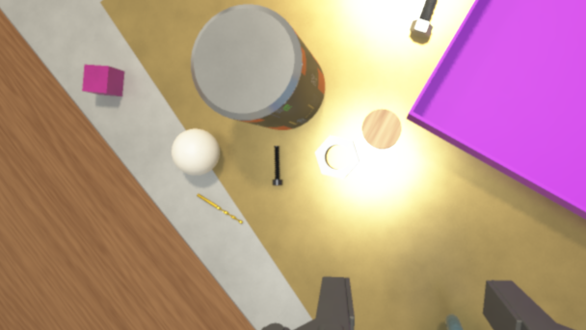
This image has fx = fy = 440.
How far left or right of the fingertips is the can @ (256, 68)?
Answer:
2.9 inches to the left.
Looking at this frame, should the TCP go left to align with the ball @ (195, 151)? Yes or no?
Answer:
Yes.
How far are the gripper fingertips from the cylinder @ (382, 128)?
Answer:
7.8 inches.
